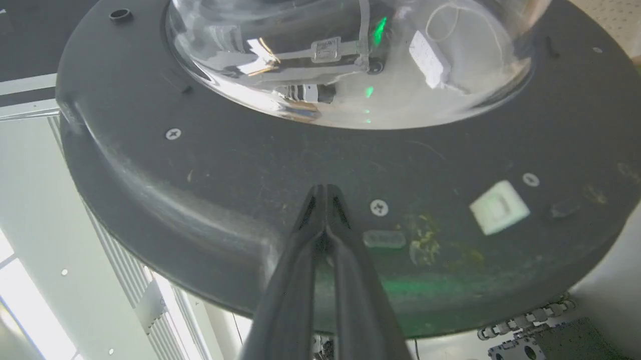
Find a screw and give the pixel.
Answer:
(378, 207)

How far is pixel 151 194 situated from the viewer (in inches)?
4.93
